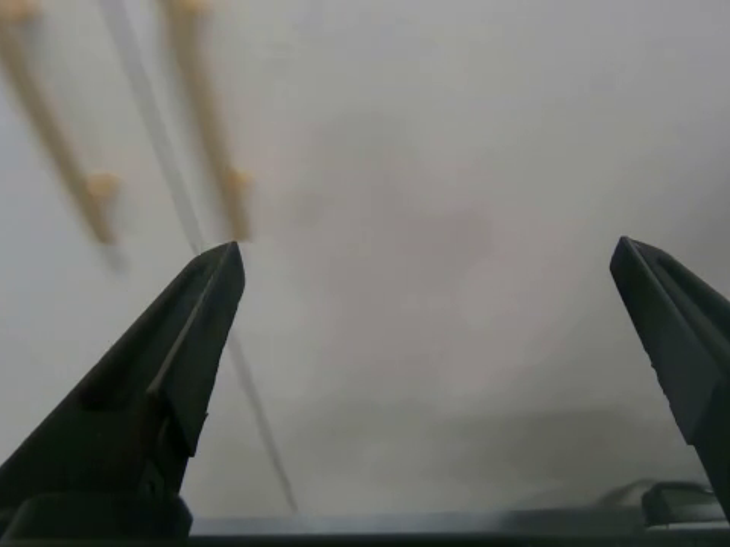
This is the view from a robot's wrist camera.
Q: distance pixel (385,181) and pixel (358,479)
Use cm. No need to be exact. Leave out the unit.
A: 37
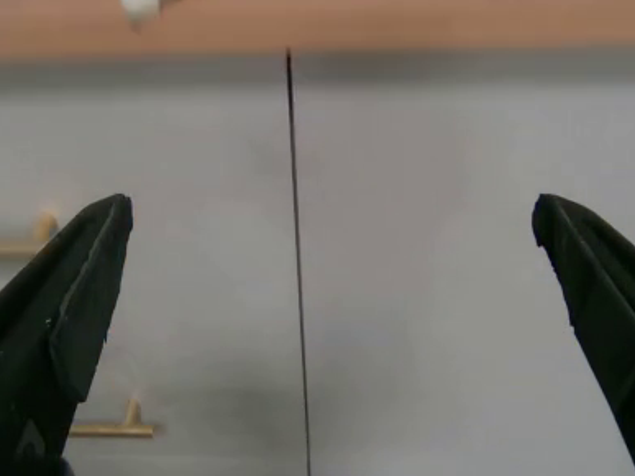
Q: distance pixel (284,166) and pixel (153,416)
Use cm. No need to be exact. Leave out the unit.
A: 35
